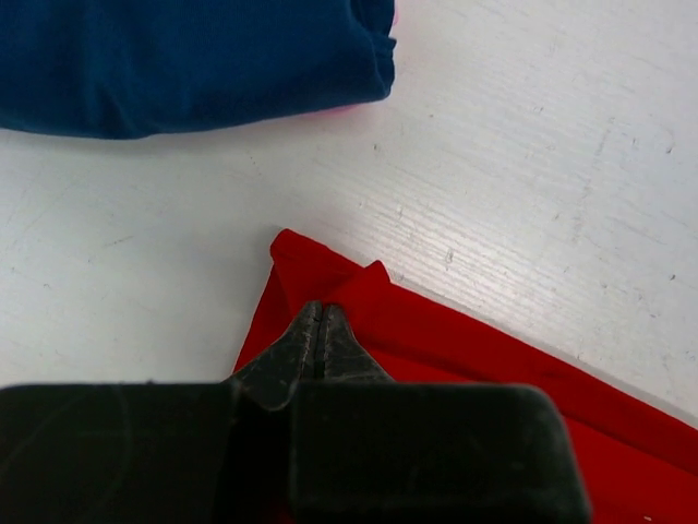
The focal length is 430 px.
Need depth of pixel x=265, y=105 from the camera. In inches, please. Roughly 6.1 in from the viewpoint.
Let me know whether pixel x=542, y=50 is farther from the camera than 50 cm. no
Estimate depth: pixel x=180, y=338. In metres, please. Looks like 0.214 m.
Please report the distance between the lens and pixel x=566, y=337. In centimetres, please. Close to 21.3 cm.
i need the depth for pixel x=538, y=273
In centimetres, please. 21.2 cm.
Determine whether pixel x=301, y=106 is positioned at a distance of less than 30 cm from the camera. yes
